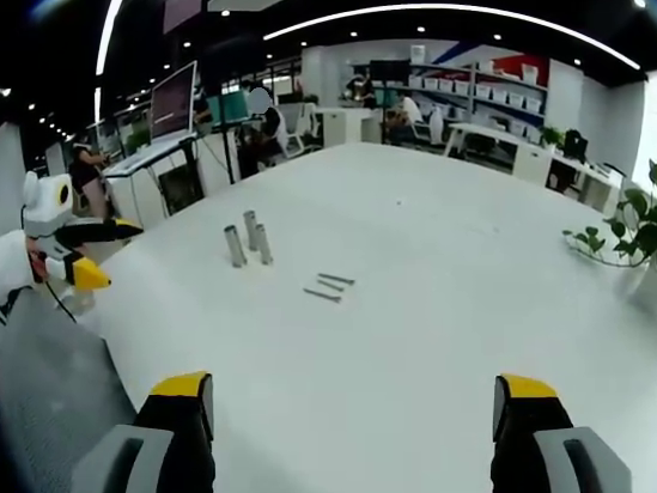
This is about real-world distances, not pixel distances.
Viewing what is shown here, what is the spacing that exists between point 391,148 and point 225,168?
5.226 ft

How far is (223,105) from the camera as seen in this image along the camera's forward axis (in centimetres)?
157.5

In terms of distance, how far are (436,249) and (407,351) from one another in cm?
20.5

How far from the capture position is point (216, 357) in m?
0.243

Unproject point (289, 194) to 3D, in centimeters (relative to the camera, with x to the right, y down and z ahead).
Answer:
(-9.7, -12.9, 61.2)

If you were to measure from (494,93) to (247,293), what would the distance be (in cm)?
544.7

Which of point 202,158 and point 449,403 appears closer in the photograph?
point 449,403

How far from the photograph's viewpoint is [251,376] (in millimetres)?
224

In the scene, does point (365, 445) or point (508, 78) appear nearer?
point (365, 445)

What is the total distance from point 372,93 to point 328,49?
2.609 metres

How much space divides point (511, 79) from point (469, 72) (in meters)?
0.872

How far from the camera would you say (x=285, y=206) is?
0.553 metres

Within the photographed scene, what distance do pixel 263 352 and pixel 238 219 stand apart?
340mm

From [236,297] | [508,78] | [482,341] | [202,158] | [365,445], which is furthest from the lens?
[508,78]

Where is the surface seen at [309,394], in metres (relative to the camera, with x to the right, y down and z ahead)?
(-0.019, 0.137, 0.207)

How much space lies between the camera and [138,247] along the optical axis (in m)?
0.459

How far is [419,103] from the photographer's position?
4.564m

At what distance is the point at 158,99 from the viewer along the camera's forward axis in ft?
2.227

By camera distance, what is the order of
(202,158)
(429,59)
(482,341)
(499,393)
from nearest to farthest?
(499,393)
(482,341)
(202,158)
(429,59)

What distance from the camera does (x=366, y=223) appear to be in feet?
1.544

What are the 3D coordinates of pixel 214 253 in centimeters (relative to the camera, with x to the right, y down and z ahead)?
(-20.0, 0.9, 41.4)

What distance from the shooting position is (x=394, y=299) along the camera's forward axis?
30.3 centimetres
